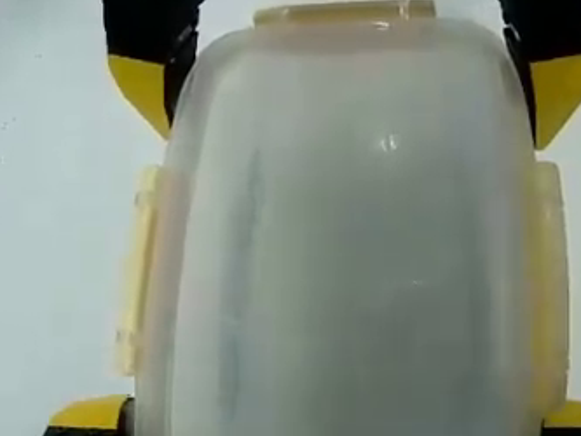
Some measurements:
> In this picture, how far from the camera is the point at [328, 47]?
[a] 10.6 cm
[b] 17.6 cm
a
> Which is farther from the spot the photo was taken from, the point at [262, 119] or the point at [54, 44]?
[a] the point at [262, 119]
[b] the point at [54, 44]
b
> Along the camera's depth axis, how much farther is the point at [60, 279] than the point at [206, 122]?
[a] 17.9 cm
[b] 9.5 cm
b
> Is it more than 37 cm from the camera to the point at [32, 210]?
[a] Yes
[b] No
b
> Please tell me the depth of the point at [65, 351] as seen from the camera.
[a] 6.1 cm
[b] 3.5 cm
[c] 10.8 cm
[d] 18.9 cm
d
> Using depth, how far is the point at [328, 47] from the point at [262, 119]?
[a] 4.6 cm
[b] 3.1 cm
b
